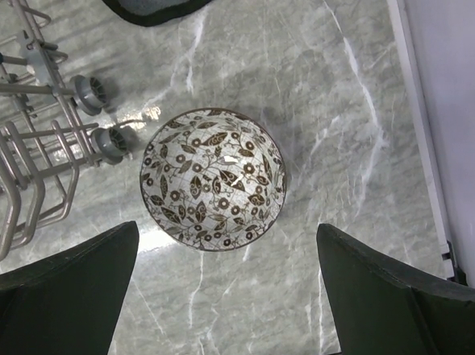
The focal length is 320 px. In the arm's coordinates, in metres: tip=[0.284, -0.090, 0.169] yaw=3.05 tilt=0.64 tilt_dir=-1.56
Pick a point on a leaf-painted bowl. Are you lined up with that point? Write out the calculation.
Leaf-painted bowl: pixel (213, 171)
Going straight down, the gripper lands at: (245, 173)
Gap right in the image ≈ -0.031 m
Gap up in the image ≈ 0.001 m
Image right, in the arm's axes = (cos(yaw), sin(yaw)) = (cos(3.05), sin(3.05)) = (-0.996, 0.091)
Image up, in the arm's axes = (-sin(yaw), cos(yaw)) = (-0.091, -0.996)
Move = gap right × image right + gap up × image up = -0.031 × (-0.996, 0.091) + 0.001 × (-0.091, -0.996) = (0.031, -0.004) m
Goal = tip + move = (0.284, -0.090) + (0.031, -0.004) = (0.315, -0.094) m
Length of the move = √(0.031² + (-0.004)²) = 0.031 m
Lined up (within 0.02 m)? 0.031 ≥ 0.02, so no
